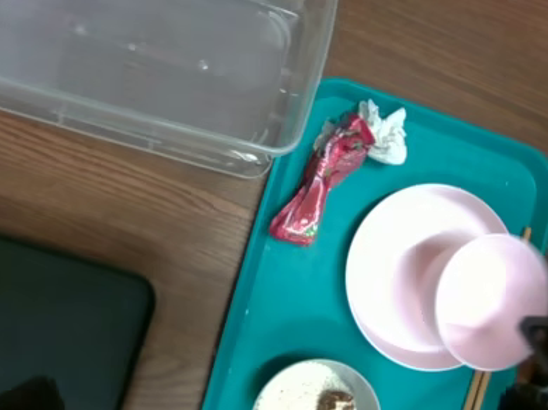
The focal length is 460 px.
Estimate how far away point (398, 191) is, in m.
0.474
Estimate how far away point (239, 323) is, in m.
0.444
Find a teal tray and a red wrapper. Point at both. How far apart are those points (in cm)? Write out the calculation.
Teal tray: pixel (288, 325), depth ≈ 45.2 cm
Red wrapper: pixel (339, 159), depth ≈ 43.4 cm
Offset in the image plane ≈ 16.8 cm
Depth offset = 45.2 − 43.4 = 1.8 cm
Total distance = √(offset in the image plane² + depth offset²) = √(16.8² + 1.8²) = 16.9 cm
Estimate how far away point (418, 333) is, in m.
0.468
